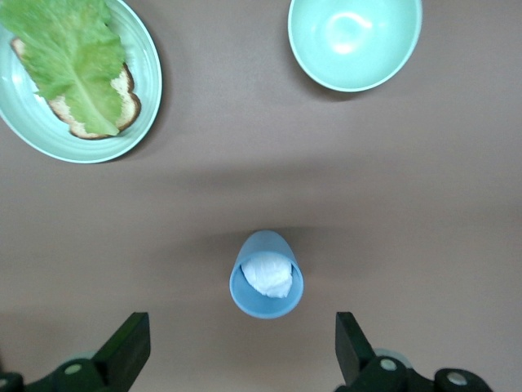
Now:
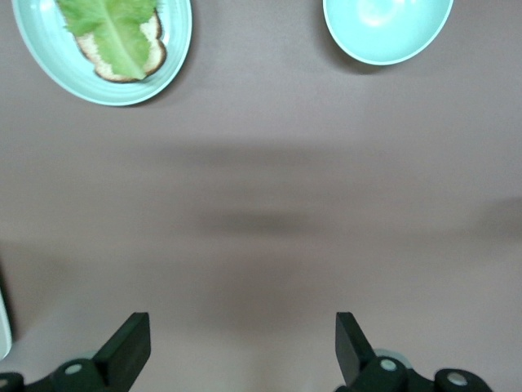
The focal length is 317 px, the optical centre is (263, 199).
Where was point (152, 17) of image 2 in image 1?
[122, 72]
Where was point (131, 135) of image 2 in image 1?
[114, 190]
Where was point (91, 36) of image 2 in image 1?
[63, 98]
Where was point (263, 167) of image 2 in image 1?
[253, 206]
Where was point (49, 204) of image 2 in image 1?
[37, 269]
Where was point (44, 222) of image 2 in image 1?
[34, 288]
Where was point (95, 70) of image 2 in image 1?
[70, 130]
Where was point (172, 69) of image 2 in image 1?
[148, 119]
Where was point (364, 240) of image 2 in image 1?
[367, 268]
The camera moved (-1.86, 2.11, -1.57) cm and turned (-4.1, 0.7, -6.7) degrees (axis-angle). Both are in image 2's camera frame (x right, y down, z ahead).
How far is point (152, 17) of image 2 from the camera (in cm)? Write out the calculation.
Match in image 1: (122, 72)
Lens distortion: small
Corrected for the turn = (122, 72) rotated by (4.1, -0.7, 6.7) degrees = (130, 27)
Shift in x = 130 - 152 = -22 px
Pixels from centre = 130 - 263 = -133 px
Depth = (focal length · move right - pixels from centre · move ahead) / shift = (317 · (-1.86) - (-133) · (-1.57)) / (-22) = (-589.62 - 208.81) / (-22) = -798.43 / (-22) = 36.3 cm
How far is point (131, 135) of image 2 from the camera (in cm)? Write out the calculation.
Match in image 1: (114, 190)
Lens distortion: small
Corrected for the turn = (114, 190) rotated by (4.1, -0.7, 6.7) degrees = (112, 149)
Shift in x = 112 - 131 = -19 px
Pixels from centre = 112 - 263 = -151 px
Depth = (focal length · move right - pixels from centre · move ahead) / shift = (317 · (-1.86) - (-151) · (-1.57)) / (-19) = (-589.62 - 237.07) / (-19) = -826.69 / (-19) = 43.5 cm
